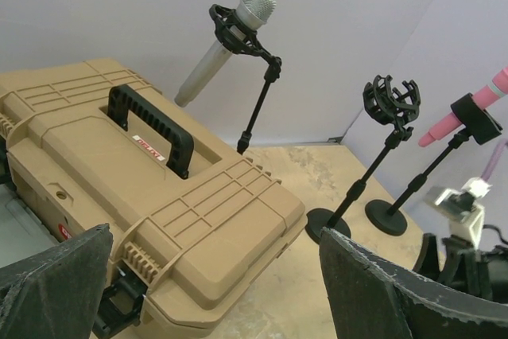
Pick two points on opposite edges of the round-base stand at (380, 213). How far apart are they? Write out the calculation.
Physical size ≈ 10.8 cm
Endpoints: (368, 203), (404, 232)
Size in the image = √((404 - 368)² + (232 - 203)²) = 46 px
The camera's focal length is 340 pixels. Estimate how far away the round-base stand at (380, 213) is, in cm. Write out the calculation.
Depth = focal length × physical size / size in the image = 340 × 10.8 / 46 = 79.8 cm
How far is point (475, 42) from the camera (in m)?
0.769
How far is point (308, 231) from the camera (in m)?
0.732
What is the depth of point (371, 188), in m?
0.941
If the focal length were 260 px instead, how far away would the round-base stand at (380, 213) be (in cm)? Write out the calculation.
Depth = focal length × physical size / size in the image = 260 × 10.8 / 46 = 61.0 cm
